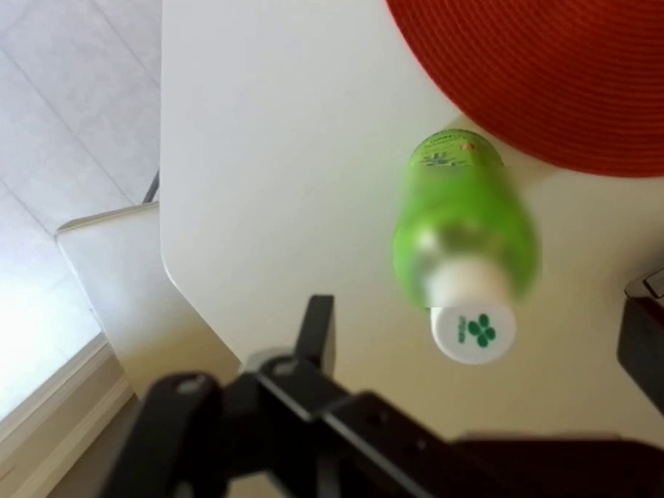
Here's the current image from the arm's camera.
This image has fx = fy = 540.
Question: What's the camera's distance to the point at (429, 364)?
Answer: Close to 439mm.

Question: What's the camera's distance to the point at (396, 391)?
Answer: Close to 456mm.

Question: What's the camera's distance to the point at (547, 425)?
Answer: Close to 438mm.

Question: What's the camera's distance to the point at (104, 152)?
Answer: Close to 1239mm.

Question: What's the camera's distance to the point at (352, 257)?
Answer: Close to 414mm.

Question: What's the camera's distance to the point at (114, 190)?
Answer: Close to 1270mm.

